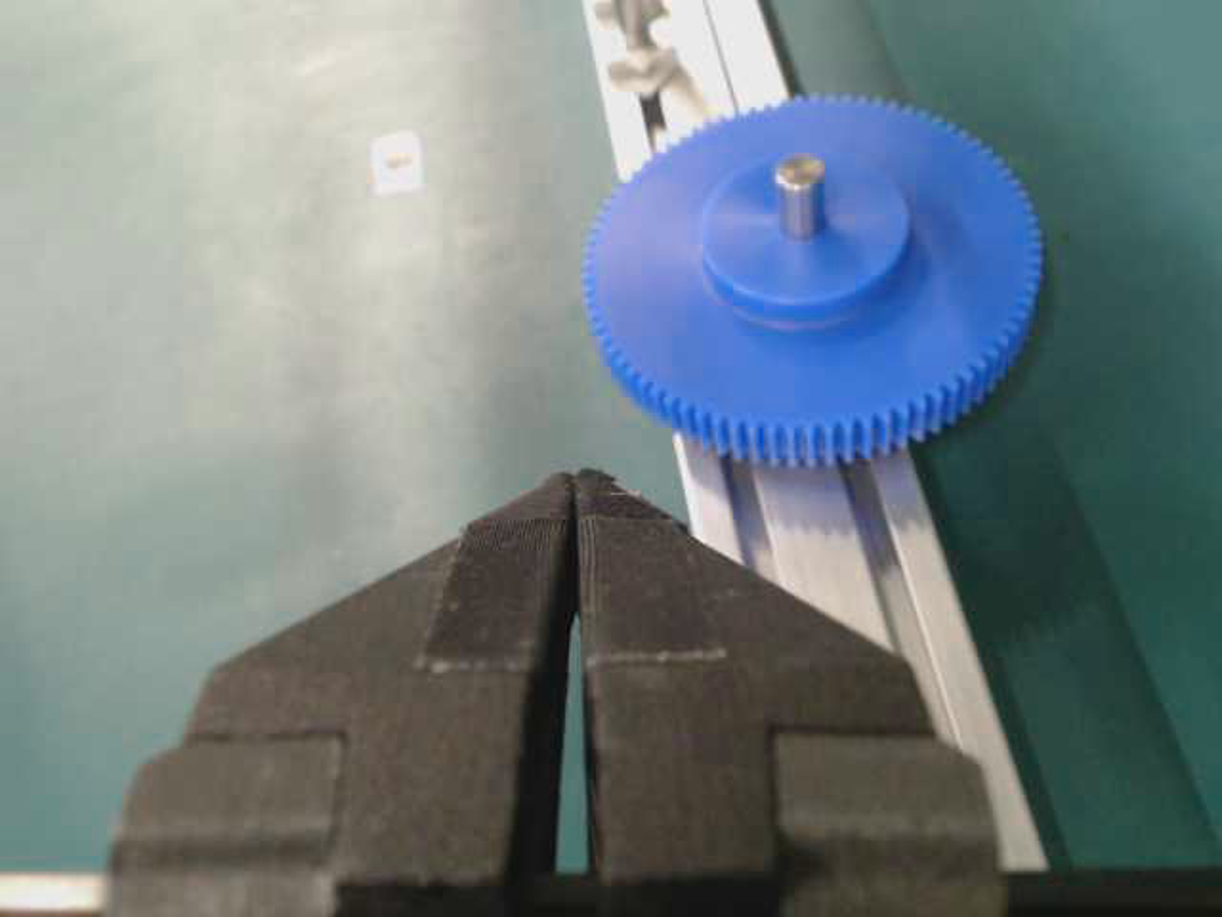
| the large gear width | 12 centimetres |
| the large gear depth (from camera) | 31 centimetres |
